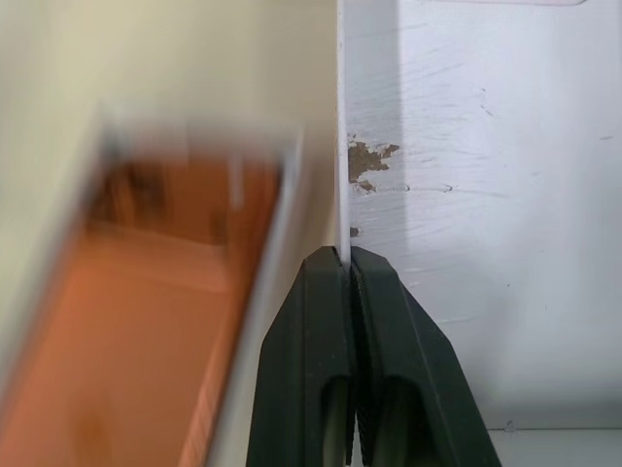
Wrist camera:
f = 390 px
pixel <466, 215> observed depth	11.9 cm.
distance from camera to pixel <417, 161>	12.2 cm.
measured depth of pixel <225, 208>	13.7 cm.
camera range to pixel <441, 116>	12.6 cm.
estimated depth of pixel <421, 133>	12.5 cm.
